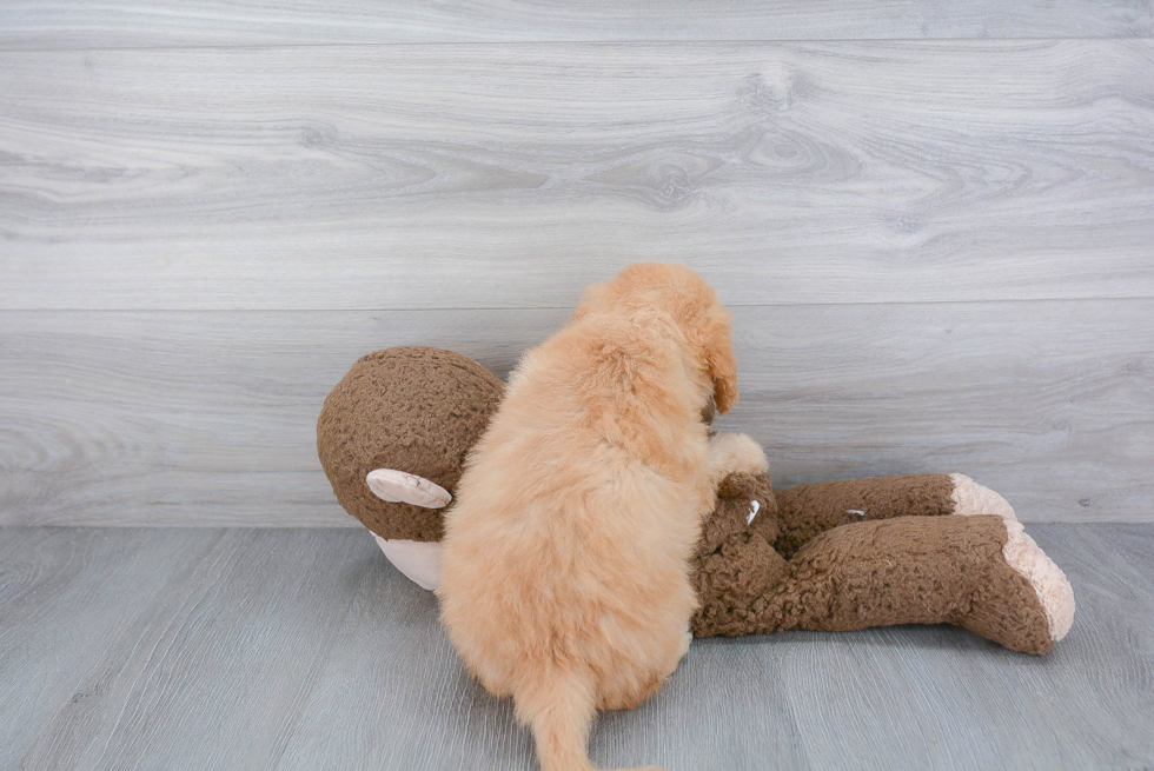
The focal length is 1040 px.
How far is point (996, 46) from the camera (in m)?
0.92
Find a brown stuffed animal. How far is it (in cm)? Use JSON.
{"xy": [741, 542], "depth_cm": 87.6}
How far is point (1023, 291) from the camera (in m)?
0.97
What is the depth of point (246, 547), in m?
1.05
